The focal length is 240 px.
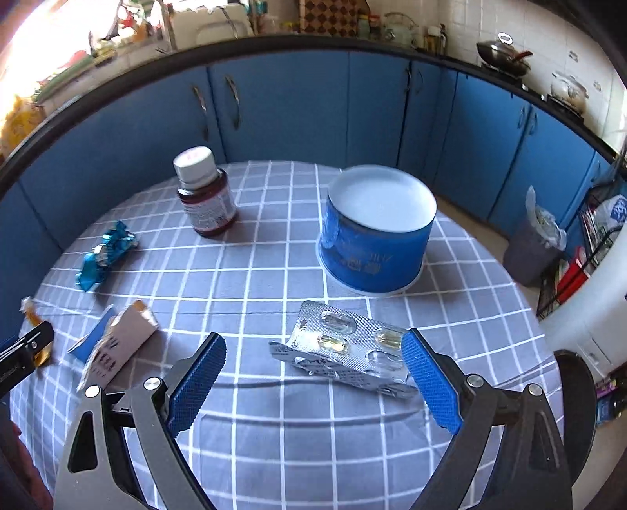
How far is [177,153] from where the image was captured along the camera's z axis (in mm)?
343

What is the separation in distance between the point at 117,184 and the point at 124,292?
0.260 m

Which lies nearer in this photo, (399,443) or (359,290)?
(399,443)

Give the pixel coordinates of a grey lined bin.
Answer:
(533,243)

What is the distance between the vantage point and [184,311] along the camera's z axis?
0.499ft

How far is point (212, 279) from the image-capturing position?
0.169 m

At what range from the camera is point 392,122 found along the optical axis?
738mm

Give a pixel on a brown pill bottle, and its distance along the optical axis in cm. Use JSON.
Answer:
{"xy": [205, 195], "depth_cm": 16.7}

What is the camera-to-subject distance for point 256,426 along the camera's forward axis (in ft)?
0.355

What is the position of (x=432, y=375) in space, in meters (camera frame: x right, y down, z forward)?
(0.045, 0.041, 0.076)

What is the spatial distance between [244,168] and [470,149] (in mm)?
1169

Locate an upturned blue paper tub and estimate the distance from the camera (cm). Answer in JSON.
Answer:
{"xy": [376, 232], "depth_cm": 12.5}

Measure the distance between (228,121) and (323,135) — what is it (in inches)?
11.04

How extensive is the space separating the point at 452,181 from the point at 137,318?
4.605ft

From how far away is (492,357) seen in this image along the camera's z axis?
4.82 inches

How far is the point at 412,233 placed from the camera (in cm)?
12.4

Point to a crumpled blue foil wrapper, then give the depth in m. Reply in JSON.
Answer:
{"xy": [105, 255], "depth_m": 0.160}

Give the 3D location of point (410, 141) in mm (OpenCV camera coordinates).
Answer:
(431, -558, 907)

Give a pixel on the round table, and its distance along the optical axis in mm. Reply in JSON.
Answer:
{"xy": [274, 450], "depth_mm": 100}

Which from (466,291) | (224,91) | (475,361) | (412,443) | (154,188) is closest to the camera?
(412,443)

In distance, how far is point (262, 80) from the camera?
1.180ft

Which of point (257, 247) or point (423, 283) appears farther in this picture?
point (257, 247)
